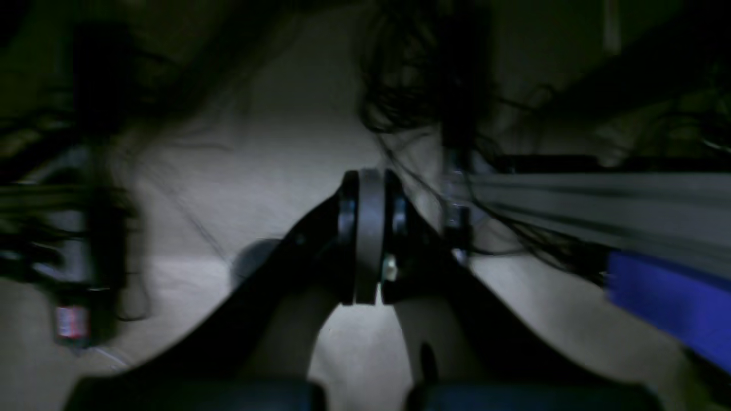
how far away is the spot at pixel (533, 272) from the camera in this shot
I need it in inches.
The estimated depth of the spot at pixel (533, 272) from the camera is 14 in.
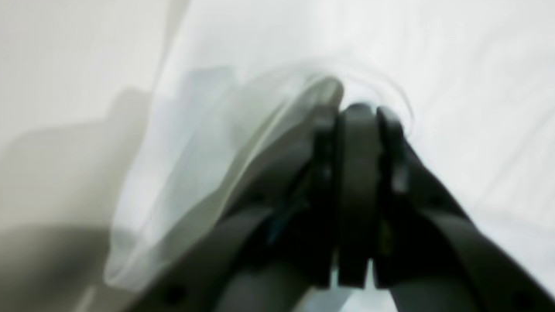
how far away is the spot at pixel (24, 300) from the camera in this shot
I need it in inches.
The estimated depth of the spot at pixel (24, 300) from the camera is 5 in.
